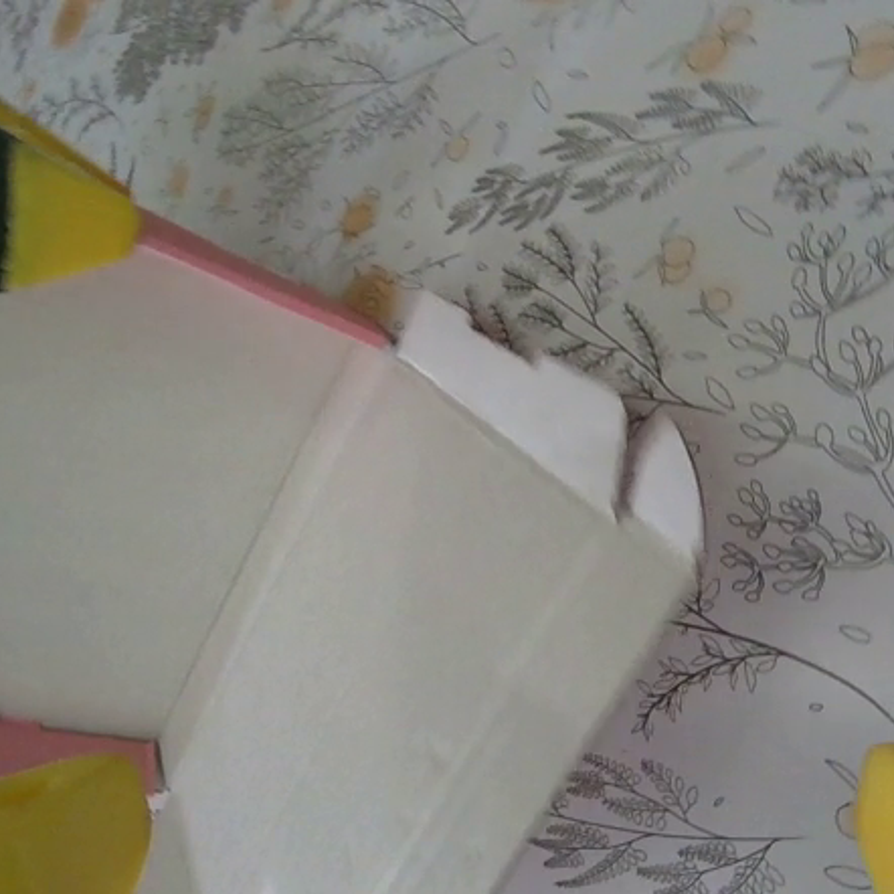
**Question:** Left of the end effector or right of it, where's the thin cardboard paper box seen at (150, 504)?
**Answer:** left

**Question:** How far does the TCP still need to travel forward to reach the level of the thin cardboard paper box, in mm?
**Answer:** 175 mm

